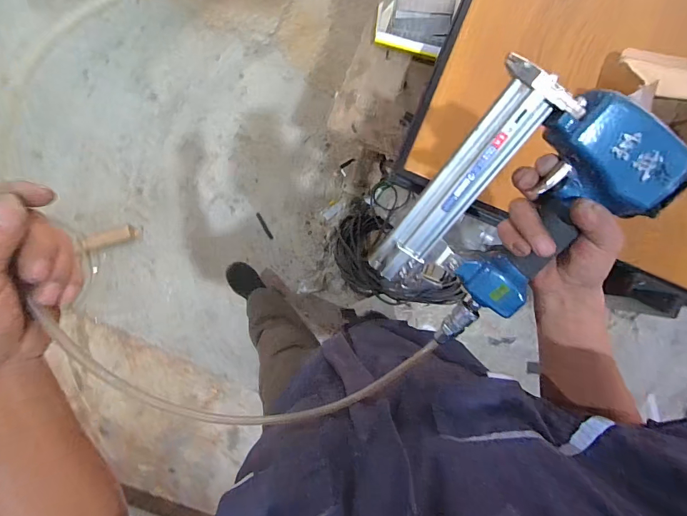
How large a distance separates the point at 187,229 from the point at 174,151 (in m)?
0.325

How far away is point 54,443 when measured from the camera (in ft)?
0.992

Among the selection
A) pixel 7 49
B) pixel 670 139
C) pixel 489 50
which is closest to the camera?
pixel 670 139

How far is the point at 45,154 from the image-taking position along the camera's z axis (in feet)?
4.722

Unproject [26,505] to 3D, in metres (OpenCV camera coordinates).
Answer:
(-0.251, 0.195, 0.296)

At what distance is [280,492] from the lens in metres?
0.295

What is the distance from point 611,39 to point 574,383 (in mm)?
511

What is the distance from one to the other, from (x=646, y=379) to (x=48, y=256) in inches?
81.61

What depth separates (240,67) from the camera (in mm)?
1515

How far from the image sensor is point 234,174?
1488 mm

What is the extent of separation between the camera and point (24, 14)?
143.0 cm

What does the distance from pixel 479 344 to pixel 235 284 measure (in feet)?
3.478

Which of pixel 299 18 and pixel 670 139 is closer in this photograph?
pixel 670 139

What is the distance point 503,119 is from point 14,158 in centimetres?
183.8

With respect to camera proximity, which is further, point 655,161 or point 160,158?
point 160,158

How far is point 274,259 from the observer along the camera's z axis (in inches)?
58.82

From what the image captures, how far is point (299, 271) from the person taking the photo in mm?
1489

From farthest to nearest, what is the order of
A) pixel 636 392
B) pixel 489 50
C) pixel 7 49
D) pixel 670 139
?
pixel 636 392 → pixel 7 49 → pixel 489 50 → pixel 670 139

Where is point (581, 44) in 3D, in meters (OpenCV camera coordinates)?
(0.357, -0.321, 0.539)

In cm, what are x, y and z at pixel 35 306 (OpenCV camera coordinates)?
(-21.7, 3.4, 26.1)

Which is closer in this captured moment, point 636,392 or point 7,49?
point 7,49

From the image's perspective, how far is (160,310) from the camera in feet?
4.868

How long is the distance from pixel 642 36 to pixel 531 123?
0.469m
